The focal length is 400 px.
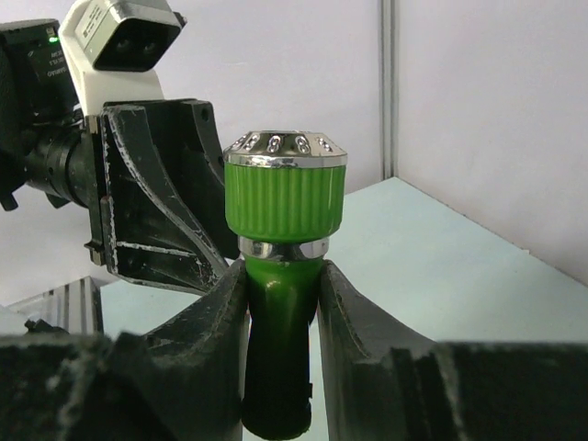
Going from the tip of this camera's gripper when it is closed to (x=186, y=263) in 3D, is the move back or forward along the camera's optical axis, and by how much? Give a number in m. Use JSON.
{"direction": "forward", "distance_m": 0.074}

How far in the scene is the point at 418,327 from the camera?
1.920 ft

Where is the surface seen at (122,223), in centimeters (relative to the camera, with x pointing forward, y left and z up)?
(22.3, 9.8, -0.2)

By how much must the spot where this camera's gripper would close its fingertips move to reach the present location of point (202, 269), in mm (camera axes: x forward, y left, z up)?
(70, 47, -9)

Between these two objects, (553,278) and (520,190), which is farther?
(520,190)

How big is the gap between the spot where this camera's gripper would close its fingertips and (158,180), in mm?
102

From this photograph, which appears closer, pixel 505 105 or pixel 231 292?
pixel 231 292

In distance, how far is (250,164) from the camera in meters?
0.123

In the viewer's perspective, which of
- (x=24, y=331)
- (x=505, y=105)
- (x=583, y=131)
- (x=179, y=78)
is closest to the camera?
(x=24, y=331)

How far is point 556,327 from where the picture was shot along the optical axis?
55.5cm

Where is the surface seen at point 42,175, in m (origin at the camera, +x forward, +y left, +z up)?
(0.263, 0.171, 0.030)

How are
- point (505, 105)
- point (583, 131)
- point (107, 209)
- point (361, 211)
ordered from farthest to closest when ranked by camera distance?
point (361, 211) → point (505, 105) → point (583, 131) → point (107, 209)

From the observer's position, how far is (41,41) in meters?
0.239

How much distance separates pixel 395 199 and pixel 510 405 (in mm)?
879

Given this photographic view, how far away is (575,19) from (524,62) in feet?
0.282

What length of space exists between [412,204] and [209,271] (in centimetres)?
71.4

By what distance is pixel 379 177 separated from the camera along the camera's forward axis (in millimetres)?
1010

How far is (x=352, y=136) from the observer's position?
918mm

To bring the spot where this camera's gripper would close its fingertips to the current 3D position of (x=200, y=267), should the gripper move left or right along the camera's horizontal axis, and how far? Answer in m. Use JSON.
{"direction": "left", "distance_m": 0.048}

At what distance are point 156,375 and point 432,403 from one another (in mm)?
29

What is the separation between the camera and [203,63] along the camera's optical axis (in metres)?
0.703

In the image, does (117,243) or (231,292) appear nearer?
(231,292)

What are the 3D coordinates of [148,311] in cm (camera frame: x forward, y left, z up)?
(68.7, 25.7, -16.1)

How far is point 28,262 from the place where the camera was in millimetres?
727

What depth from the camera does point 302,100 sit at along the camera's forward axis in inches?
32.35

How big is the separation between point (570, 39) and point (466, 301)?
391mm

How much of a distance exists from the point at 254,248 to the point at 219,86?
0.671 m
